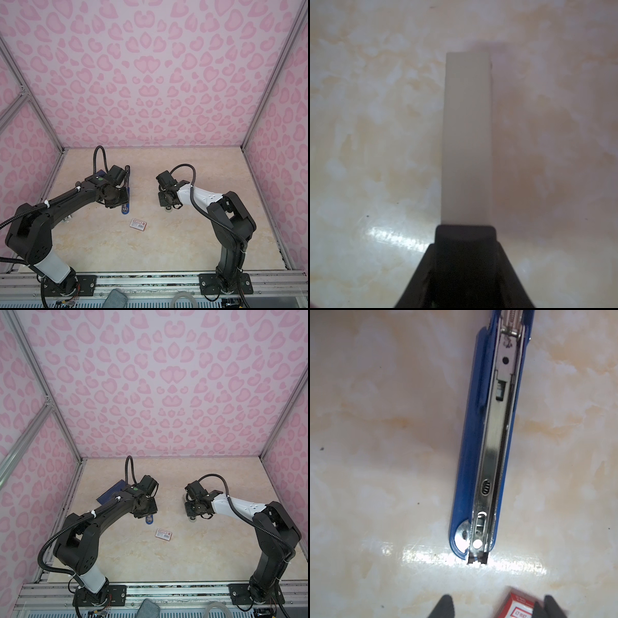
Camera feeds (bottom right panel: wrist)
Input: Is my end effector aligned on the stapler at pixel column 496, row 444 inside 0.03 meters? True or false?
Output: false
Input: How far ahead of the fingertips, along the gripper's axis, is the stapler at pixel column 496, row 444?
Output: approx. 0.068 meters
